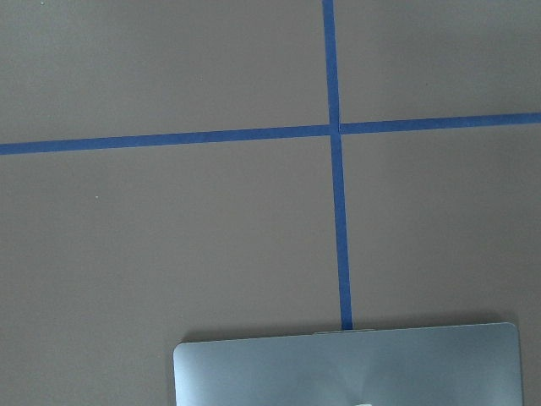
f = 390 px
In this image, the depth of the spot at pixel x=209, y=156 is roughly 35.8 cm.
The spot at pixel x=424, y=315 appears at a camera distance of 35.4 cm.
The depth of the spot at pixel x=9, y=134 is 36.0 cm.
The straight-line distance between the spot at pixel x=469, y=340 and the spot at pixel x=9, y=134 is 45.3 cm.
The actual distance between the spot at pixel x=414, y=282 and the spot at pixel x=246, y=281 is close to 15.2 cm.
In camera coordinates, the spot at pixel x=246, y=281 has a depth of 35.7 cm.
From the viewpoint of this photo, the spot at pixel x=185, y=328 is 35.6 cm away.
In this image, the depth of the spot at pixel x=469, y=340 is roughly 34.3 cm.
